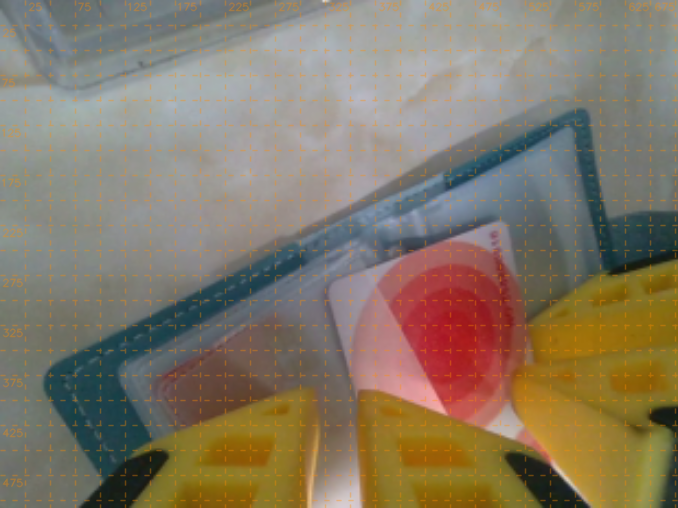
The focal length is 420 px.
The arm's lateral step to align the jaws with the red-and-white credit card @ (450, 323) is 29 millimetres to the right.
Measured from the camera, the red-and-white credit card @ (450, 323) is 106 millimetres away.
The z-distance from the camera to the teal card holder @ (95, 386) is 82 millimetres.
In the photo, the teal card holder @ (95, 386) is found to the left of the gripper.
